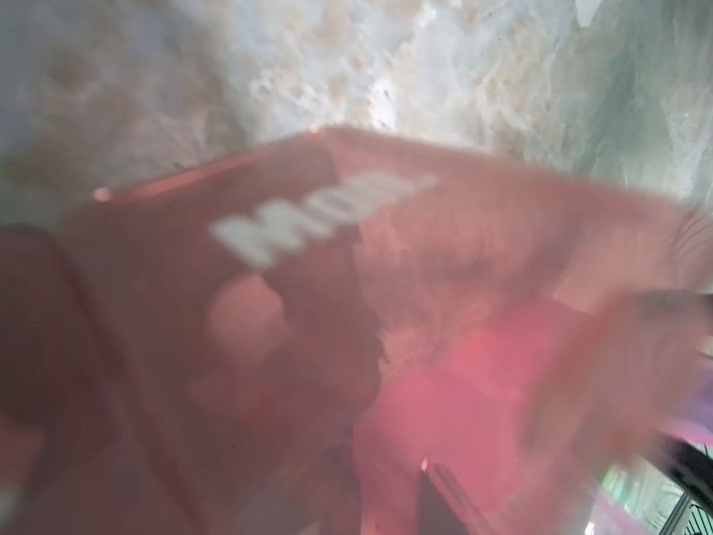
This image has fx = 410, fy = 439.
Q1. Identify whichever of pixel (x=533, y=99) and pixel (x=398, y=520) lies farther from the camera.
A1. Pixel (x=533, y=99)

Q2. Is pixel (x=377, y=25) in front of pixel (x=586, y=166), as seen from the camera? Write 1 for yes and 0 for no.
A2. 1

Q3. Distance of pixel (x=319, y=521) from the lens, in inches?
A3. Approx. 3.5 inches

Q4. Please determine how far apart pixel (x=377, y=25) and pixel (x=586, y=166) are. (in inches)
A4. Approx. 4.1 inches

